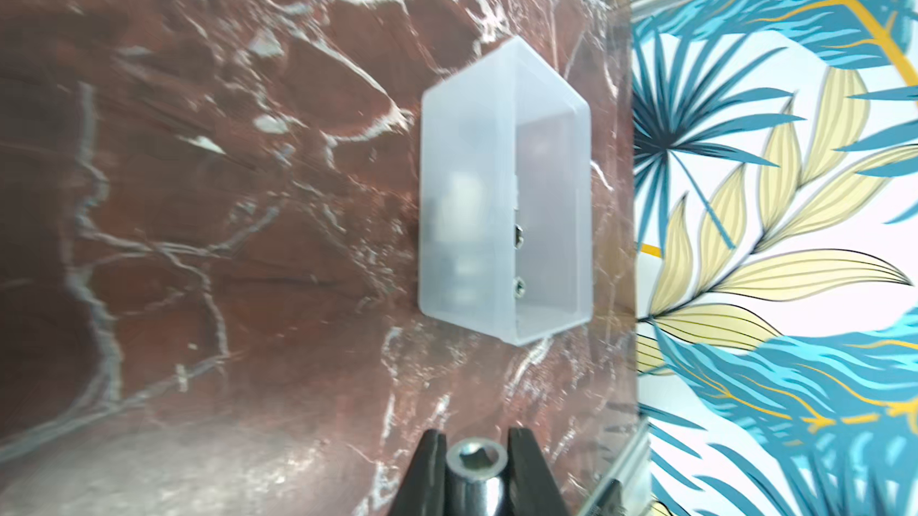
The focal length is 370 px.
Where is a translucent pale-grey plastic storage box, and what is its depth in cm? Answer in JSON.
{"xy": [502, 210], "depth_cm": 18.0}
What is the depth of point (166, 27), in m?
0.129
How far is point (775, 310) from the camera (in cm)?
57.7
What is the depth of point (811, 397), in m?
0.548
